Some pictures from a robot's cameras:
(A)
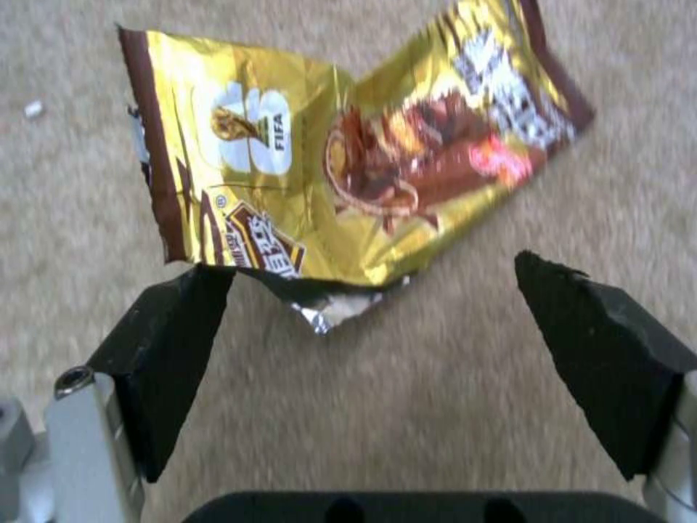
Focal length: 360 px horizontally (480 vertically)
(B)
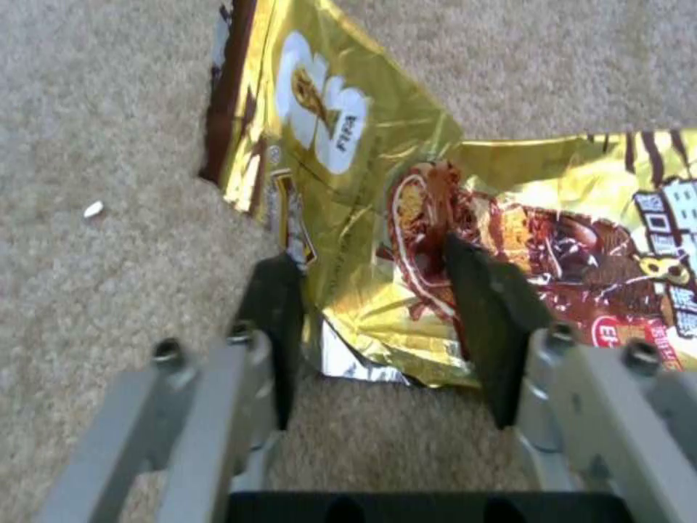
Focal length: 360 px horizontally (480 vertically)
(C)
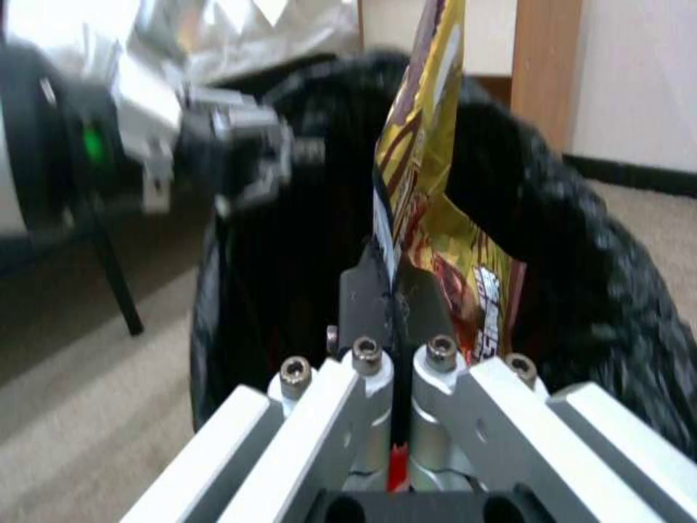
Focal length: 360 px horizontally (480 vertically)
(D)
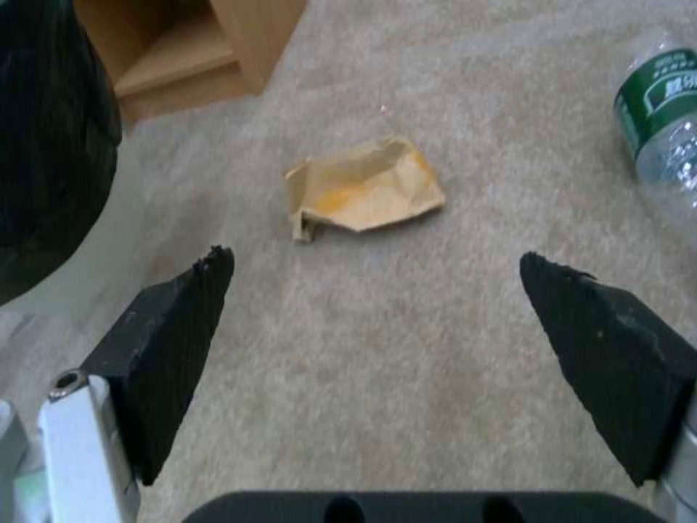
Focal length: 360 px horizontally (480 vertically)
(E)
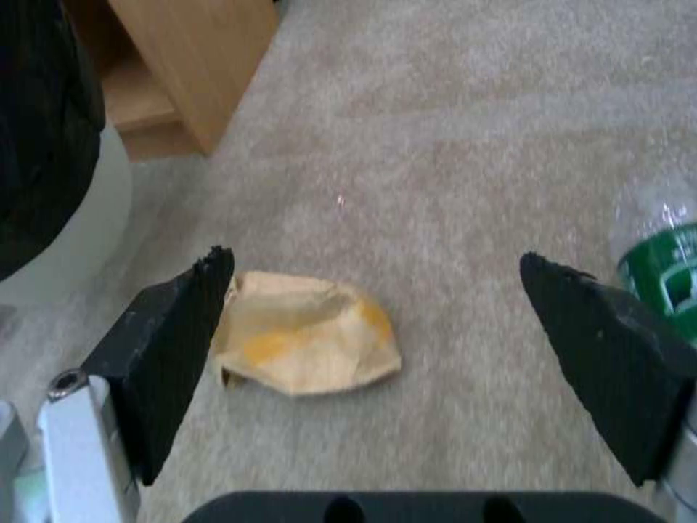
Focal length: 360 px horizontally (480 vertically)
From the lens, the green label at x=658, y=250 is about 0.212m away.
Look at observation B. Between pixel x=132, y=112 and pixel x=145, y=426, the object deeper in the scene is pixel x=132, y=112.
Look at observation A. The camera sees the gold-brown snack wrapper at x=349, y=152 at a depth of 0.143m.
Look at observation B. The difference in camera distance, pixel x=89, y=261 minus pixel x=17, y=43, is -0.033m.
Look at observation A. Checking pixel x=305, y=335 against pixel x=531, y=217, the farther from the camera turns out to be pixel x=531, y=217.
